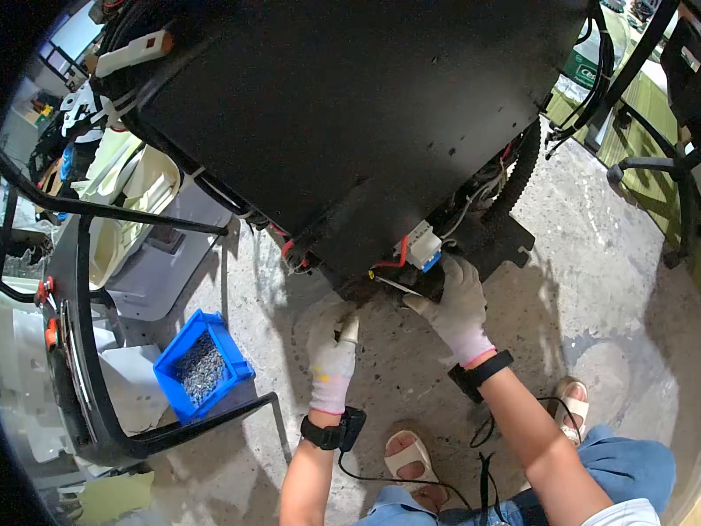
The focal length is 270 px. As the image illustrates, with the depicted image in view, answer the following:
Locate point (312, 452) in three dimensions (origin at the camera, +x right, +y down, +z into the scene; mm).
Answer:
(-58, 241, 284)

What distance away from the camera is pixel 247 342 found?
24.70 inches

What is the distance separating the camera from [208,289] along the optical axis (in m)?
0.684

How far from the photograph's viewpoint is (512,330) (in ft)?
1.674

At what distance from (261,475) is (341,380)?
0.552m

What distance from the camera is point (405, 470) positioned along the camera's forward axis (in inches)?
16.50

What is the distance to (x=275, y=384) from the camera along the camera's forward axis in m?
0.590

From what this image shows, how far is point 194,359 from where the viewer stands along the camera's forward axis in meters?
0.638

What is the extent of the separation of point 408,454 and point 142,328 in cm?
87.9

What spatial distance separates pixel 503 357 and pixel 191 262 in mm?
807

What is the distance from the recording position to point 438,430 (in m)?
0.489

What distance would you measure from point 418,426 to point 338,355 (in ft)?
1.140

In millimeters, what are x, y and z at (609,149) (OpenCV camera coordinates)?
(804, -391, 505)

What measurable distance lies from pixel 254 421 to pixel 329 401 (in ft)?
1.378

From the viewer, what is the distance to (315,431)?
0.296 metres

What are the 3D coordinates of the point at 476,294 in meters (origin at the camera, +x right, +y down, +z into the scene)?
(0.167, 0.041, 0.333)

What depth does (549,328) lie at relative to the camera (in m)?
0.482
